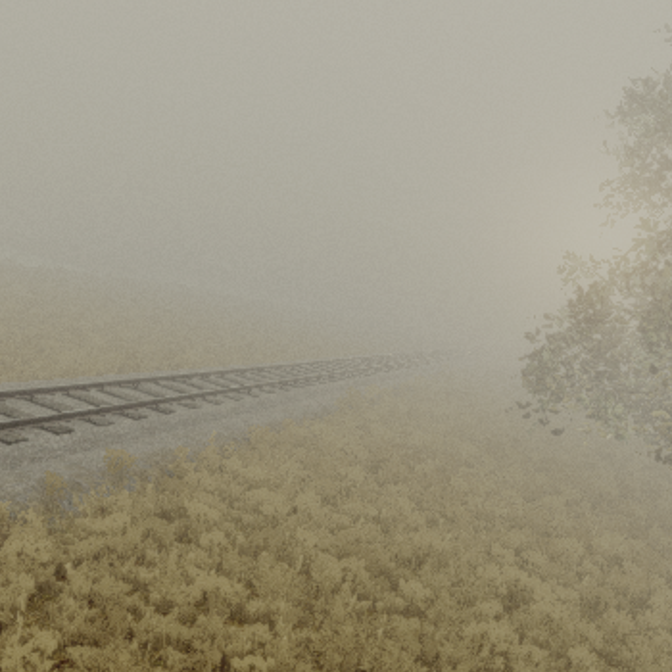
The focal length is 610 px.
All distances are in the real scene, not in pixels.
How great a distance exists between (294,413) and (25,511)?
33.7 ft

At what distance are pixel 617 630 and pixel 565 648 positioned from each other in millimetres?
1441

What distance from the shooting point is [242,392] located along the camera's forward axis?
1870cm

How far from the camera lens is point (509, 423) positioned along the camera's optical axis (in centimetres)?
2663

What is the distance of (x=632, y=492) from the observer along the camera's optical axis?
1849 cm

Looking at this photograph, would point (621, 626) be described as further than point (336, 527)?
No

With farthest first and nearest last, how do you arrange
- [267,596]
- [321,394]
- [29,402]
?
[321,394] > [29,402] > [267,596]

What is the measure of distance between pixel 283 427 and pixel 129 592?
29.8ft

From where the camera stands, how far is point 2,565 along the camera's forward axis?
7.28 metres

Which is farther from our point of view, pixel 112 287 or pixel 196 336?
pixel 112 287

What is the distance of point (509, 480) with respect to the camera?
1717 centimetres

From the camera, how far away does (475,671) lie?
703cm

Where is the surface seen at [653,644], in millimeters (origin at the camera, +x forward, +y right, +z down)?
(8444, 4797, 4648)

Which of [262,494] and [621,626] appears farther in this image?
[262,494]

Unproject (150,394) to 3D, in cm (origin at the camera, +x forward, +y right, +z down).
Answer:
(1596, -473, 162)

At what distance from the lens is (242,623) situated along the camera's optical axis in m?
7.84

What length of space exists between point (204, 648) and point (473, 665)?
3.50 m

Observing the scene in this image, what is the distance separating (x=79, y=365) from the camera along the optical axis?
17659mm

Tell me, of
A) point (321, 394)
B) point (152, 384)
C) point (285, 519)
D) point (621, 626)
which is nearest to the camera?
point (621, 626)

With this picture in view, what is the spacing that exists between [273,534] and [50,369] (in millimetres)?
10825

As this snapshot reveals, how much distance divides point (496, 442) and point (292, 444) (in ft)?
27.9

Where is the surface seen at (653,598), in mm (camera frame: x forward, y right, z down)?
(10390, 5829, 4811)
